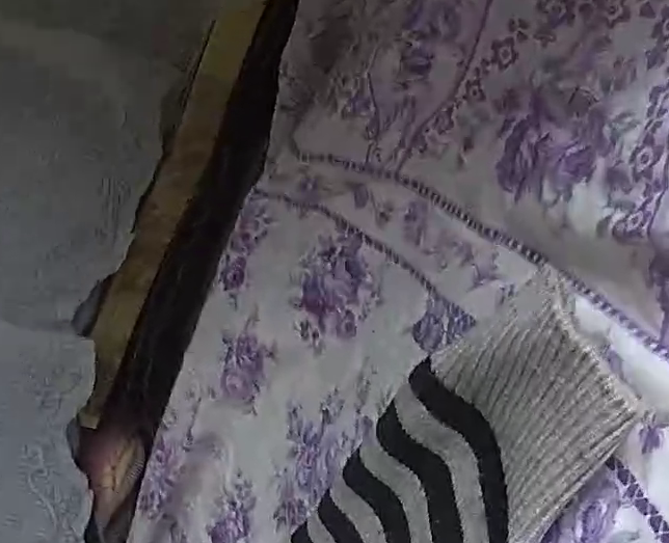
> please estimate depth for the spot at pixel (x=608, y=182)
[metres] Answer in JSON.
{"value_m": 0.16}
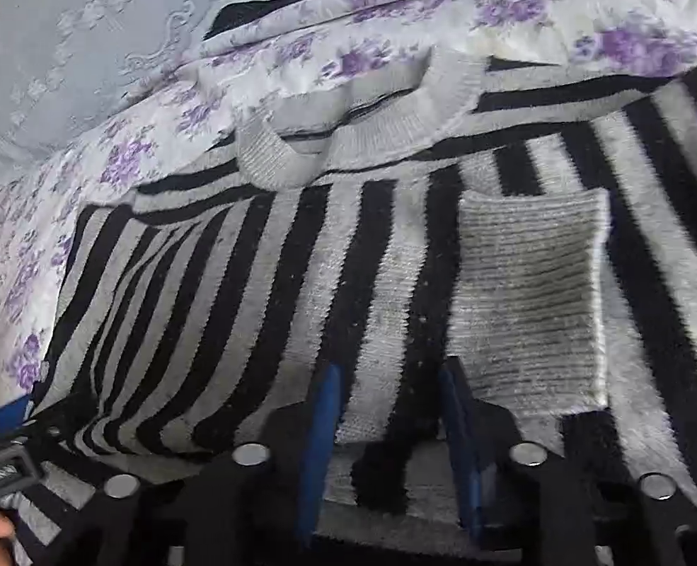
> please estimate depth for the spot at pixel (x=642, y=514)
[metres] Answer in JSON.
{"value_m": 0.06}
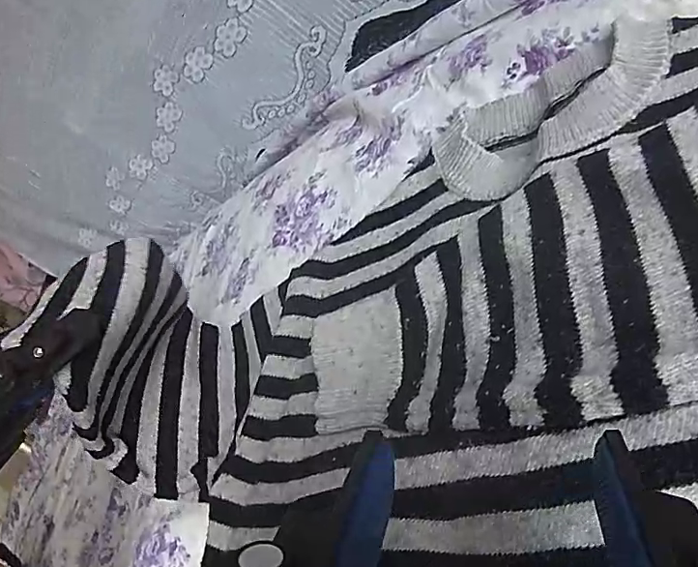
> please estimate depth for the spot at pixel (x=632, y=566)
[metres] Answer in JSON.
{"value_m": 0.08}
